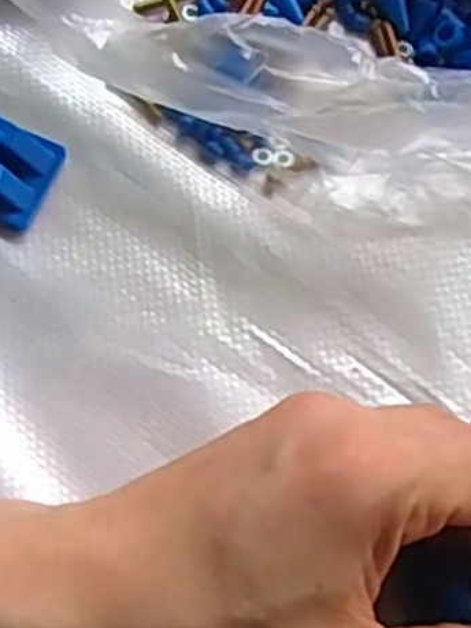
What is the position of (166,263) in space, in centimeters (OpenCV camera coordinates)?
(-2.4, -1.7, 30.8)

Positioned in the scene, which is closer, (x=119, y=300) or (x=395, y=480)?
(x=395, y=480)

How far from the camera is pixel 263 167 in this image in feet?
1.06

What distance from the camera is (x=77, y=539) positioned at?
0.22 m

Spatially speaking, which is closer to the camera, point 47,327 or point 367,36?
point 47,327

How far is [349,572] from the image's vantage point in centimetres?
21.4

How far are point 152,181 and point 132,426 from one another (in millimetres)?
87

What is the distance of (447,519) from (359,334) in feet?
0.32

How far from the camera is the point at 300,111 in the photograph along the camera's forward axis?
0.901 ft

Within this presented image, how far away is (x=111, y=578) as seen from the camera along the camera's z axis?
21.3 centimetres

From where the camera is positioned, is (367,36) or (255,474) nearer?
(255,474)

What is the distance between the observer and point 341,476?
0.697 feet

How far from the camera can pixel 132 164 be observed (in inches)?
12.49

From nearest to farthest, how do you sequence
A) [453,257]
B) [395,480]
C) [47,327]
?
[395,480], [47,327], [453,257]

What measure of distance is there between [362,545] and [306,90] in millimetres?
131

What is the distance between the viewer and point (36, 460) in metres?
0.28

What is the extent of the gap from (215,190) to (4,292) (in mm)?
82

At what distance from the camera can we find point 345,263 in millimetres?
318

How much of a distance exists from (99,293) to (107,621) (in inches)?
4.75

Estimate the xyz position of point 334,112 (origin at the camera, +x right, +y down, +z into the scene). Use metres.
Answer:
(0.028, -0.059, 0.275)

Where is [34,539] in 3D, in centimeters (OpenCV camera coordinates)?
(-5.0, 5.6, 22.1)

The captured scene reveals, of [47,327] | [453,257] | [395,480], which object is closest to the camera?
[395,480]

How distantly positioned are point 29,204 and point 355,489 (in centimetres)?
15.1
